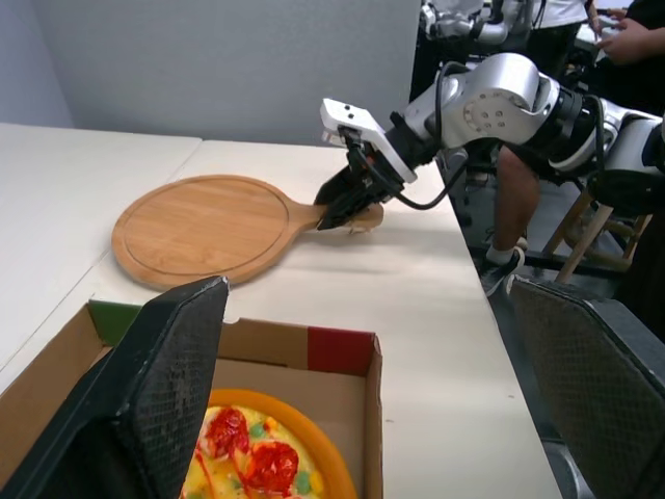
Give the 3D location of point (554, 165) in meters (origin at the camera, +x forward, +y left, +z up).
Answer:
(0.372, -0.202, 0.077)

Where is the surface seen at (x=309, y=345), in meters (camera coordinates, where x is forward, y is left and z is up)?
(0.302, 0.018, -0.071)

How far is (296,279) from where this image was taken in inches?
15.96

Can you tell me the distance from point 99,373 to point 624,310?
0.089 meters

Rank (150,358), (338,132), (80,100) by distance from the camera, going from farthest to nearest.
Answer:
(80,100)
(338,132)
(150,358)

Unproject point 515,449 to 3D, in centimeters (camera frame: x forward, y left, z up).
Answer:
(27.7, -12.4, -13.7)

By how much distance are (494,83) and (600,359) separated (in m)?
0.323

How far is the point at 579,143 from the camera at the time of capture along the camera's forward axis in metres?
0.352

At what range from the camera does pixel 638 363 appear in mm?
62

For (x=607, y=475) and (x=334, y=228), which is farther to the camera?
(x=334, y=228)

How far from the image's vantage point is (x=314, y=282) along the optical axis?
0.403m

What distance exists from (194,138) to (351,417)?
1.866 feet

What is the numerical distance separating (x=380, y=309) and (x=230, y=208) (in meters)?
0.230

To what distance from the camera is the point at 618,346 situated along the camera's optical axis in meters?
0.066

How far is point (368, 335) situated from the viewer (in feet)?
0.955

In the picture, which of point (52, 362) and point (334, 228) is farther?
point (334, 228)

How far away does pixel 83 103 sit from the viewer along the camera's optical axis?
779 mm

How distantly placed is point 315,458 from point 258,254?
221 mm

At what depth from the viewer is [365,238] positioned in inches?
18.48

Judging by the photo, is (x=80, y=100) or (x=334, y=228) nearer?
(x=334, y=228)

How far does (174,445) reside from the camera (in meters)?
0.067

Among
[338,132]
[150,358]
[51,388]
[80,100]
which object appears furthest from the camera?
[80,100]

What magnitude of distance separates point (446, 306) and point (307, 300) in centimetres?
13.3
